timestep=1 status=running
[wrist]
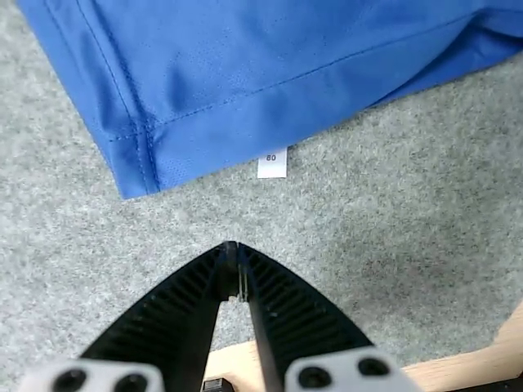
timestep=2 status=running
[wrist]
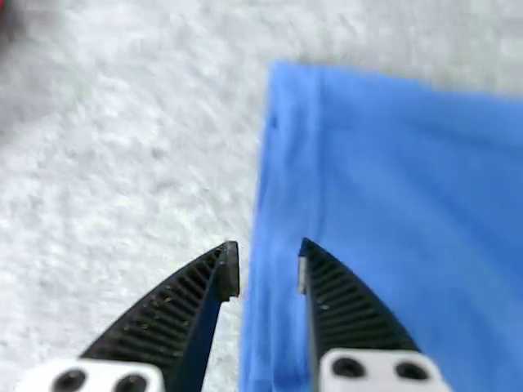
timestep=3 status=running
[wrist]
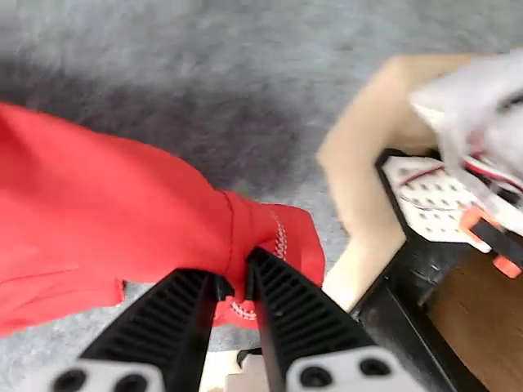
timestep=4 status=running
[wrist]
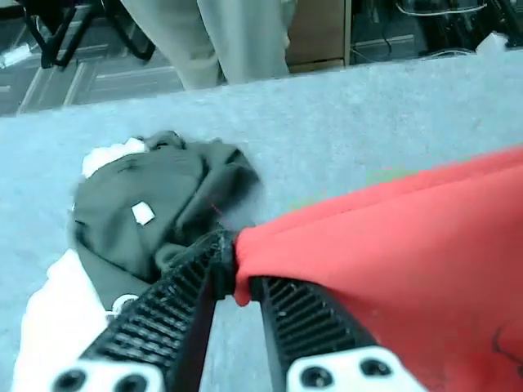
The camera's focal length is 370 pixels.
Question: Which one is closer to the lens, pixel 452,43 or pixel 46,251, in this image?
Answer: Pixel 46,251.

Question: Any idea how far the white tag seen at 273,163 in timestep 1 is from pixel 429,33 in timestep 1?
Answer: 8.6 cm.

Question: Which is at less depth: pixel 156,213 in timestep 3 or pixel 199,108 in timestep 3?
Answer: Pixel 156,213 in timestep 3.

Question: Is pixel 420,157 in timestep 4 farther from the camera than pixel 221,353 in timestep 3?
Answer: Yes.

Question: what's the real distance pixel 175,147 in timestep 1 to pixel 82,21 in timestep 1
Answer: 6.6 cm.

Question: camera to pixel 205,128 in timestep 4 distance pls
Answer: 45.6 cm.

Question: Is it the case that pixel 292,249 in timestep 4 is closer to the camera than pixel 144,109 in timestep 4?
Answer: Yes.

